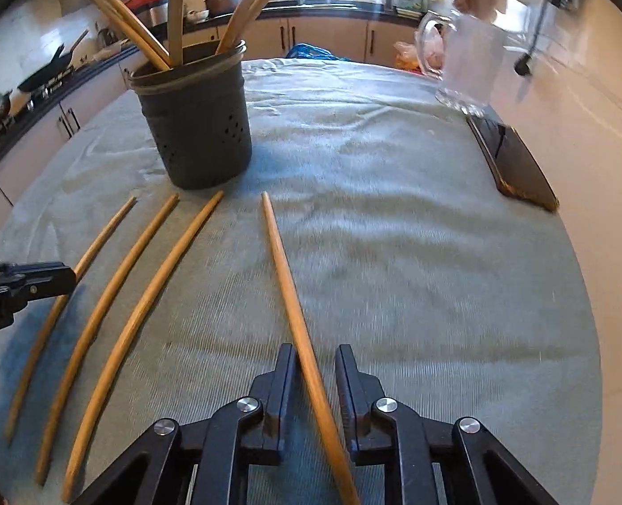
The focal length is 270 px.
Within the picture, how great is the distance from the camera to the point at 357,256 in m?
0.16

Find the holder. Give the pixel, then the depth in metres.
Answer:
(202, 125), 0.156 metres

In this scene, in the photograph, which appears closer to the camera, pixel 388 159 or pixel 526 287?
pixel 526 287

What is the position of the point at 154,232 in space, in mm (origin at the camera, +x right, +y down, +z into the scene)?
(-111, -17, 171)

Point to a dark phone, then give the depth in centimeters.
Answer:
(514, 161), 22.7 centimeters

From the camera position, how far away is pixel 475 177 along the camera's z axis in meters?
0.21

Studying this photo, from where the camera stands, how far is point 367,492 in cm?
8.4

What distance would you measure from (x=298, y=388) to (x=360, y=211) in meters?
0.12

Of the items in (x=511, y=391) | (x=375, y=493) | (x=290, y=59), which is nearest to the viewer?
(x=375, y=493)

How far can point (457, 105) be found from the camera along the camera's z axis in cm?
30.9

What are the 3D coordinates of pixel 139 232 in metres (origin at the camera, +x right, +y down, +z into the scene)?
(-0.126, -0.018, 0.173)

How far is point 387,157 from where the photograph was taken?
0.721 ft

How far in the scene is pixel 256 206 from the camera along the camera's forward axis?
18.4 cm

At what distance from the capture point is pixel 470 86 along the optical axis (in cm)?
28.0

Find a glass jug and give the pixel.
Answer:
(469, 64)

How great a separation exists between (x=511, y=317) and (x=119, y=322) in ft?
0.80

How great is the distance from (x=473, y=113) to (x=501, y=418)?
379mm

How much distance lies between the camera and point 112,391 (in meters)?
0.11

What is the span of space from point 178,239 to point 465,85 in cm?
39.4

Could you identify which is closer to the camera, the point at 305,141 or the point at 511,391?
the point at 511,391
